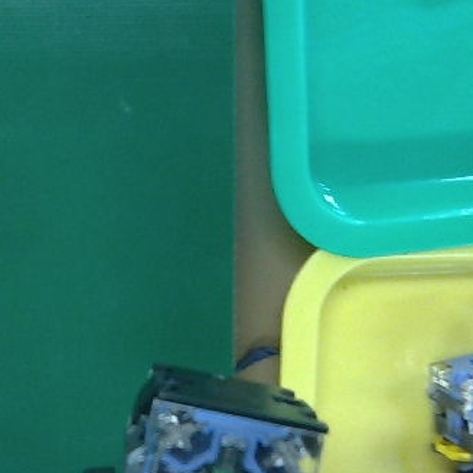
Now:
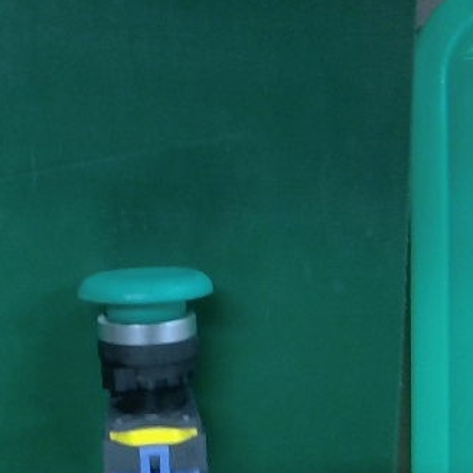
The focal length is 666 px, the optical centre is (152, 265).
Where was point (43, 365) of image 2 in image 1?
out of view
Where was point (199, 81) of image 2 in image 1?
out of view
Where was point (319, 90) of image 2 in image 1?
out of view
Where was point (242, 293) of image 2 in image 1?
out of view
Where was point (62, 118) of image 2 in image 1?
out of view
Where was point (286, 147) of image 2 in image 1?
out of view
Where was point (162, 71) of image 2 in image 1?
out of view
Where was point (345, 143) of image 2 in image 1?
out of view
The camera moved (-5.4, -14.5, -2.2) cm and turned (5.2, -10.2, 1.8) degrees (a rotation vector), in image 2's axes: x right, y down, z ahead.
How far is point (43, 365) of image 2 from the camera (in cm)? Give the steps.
Match in image 1: out of view, so can't triangulate
Depth by eye ~ 20.8 cm
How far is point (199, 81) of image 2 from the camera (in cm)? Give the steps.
Match in image 1: out of view, so can't triangulate
Depth by eye ~ 20.1 cm
